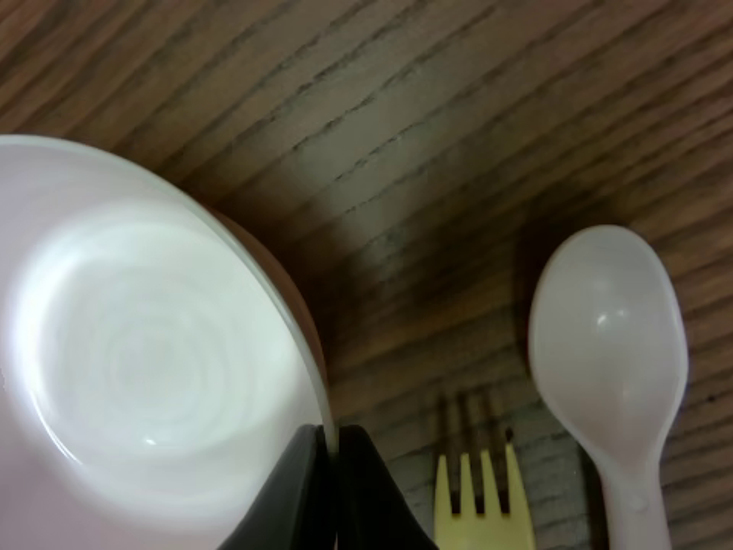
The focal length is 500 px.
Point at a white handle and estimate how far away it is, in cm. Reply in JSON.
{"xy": [632, 506], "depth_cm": 11.6}
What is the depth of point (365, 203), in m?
0.124
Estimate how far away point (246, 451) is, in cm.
13.9
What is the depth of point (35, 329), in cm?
14.0
